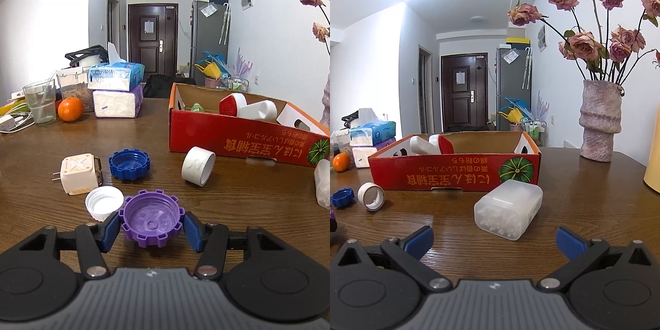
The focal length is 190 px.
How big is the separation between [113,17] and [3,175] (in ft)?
13.834

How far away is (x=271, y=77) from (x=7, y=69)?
12.696 ft

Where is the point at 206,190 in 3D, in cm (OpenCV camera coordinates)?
(5.3, 3.2, 23.7)

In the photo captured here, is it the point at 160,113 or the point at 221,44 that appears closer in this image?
the point at 160,113

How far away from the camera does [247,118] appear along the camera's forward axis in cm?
28.3

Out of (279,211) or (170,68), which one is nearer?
(279,211)

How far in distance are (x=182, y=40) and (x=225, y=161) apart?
15.253 ft

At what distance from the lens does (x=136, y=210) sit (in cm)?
15.7

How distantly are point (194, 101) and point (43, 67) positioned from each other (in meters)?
2.928

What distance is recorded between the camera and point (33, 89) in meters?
0.347

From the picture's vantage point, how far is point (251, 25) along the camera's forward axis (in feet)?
5.037

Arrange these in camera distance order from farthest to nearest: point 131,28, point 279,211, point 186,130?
point 131,28 > point 186,130 > point 279,211

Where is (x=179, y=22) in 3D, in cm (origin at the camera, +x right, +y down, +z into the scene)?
(40.8, -338.2, 358.0)

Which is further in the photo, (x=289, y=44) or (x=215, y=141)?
(x=289, y=44)

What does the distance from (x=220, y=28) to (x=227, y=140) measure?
2.998 meters

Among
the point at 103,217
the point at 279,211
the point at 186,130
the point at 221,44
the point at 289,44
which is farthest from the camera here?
the point at 221,44

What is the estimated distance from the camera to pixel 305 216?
0.647 feet

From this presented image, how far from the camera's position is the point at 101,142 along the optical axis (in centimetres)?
32.7

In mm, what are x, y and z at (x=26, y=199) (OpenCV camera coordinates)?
(-183, 45, 200)

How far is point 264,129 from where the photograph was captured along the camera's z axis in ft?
0.868

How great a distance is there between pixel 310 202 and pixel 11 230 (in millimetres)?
402

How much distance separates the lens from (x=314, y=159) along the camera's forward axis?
0.938ft

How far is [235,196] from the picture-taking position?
0.748 ft
